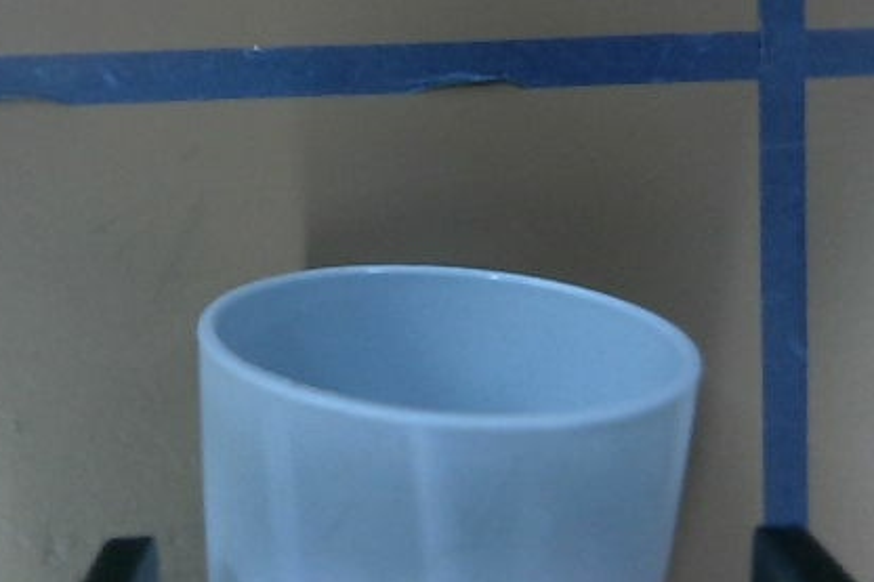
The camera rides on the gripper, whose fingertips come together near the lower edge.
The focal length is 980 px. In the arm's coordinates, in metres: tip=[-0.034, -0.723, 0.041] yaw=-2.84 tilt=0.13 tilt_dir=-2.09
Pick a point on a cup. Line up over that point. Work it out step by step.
Cup: at (444, 515)
Spot straight below the gripper: (448, 554)
Offset right in the picture ≈ -0.003 m
Offset up in the picture ≈ 0.011 m
Picture right, in the arm's axes = (cos(yaw), sin(yaw)) = (cos(-2.84), sin(-2.84)) = (-0.955, -0.297)
Picture up, in the arm's axes = (-sin(yaw), cos(yaw)) = (0.297, -0.955)
Move = offset right × picture right + offset up × picture up = -0.003 × (-0.955, -0.297) + 0.011 × (0.297, -0.955) = (0.006, -0.010) m
New position = tip + move = (-0.034, -0.723) + (0.006, -0.010) = (-0.028, -0.733) m
Length of the move = √(0.006² + (-0.010)²) = 0.012 m
Lined up already (within 0.02 m)? 0.012 < 0.02, so yes
